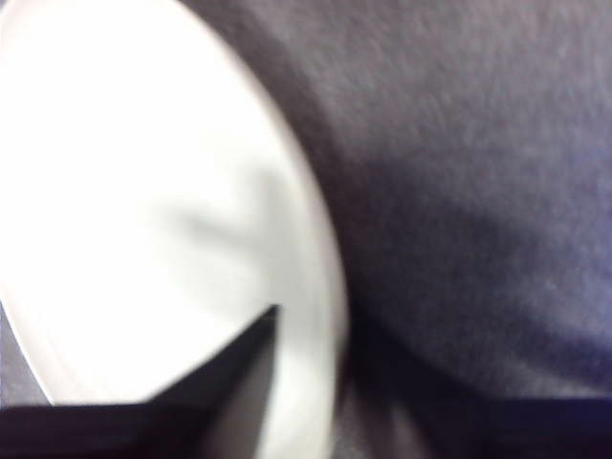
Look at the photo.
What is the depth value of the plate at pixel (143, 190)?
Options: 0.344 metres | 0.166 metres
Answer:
0.166 metres
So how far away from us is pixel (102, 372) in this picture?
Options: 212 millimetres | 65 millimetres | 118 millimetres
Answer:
212 millimetres
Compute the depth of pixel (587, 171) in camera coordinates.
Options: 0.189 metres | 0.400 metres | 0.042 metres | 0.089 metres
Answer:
0.089 metres
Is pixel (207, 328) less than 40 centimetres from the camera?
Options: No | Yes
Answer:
Yes
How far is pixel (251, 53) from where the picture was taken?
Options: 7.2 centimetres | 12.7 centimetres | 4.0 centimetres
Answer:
12.7 centimetres
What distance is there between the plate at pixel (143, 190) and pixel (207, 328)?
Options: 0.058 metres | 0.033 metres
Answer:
0.058 metres
